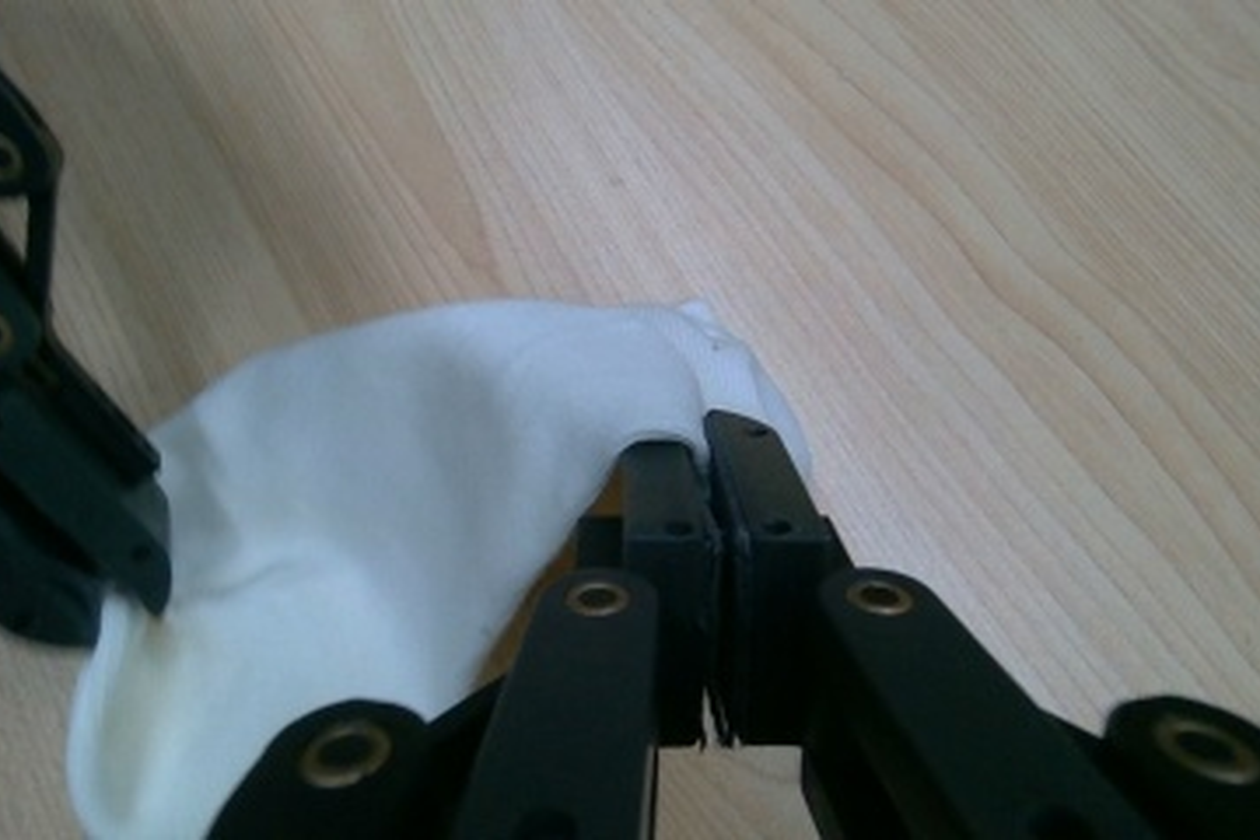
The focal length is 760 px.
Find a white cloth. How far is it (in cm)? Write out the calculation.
Pixel: (390, 463)
Endpoints: (72, 719), (692, 305)
Span in pixels = √((692 − 72)² + (719 − 305)²) = 746 px
True span ≈ 13.1 cm
Distance from the camera = focal length × true span ÷ span in pixels = 760 × 13.1 ÷ 746 = 13.3 cm
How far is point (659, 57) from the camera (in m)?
0.194
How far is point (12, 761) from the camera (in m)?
0.122
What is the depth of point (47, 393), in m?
0.111
